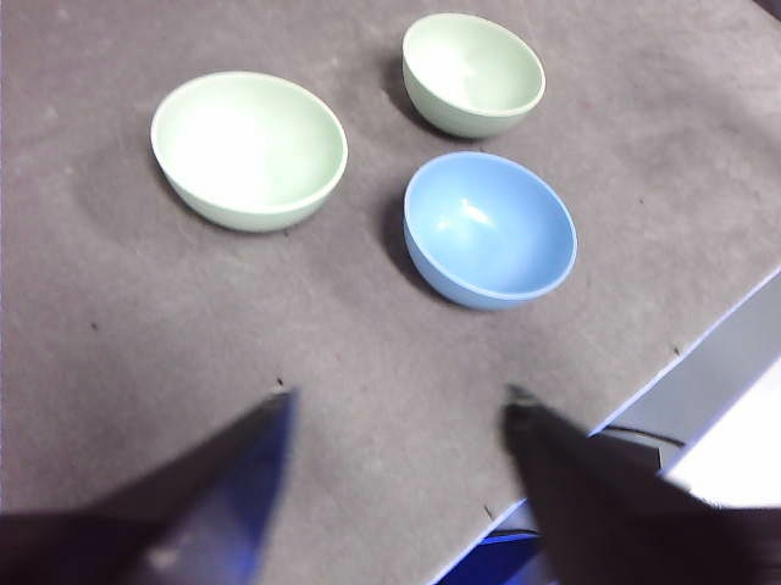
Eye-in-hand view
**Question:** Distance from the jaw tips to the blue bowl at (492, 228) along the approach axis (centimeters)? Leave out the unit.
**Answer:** 34.7

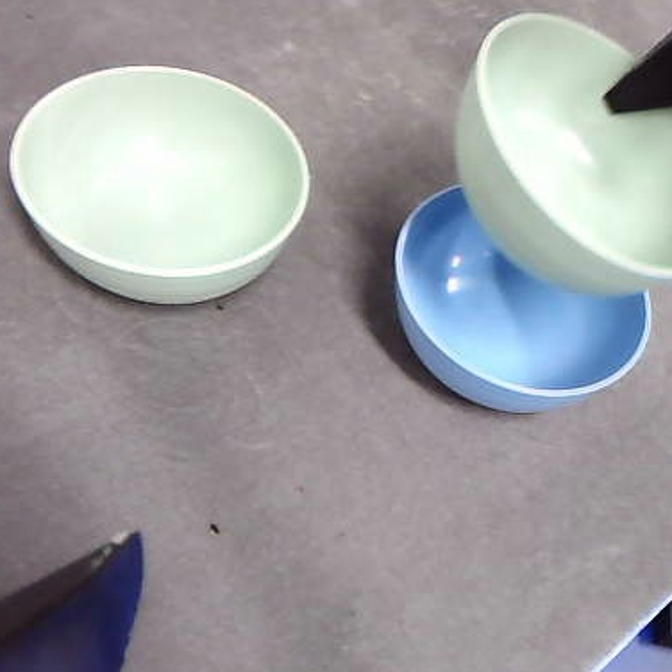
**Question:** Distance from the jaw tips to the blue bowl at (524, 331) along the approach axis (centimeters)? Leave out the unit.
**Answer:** 32.3

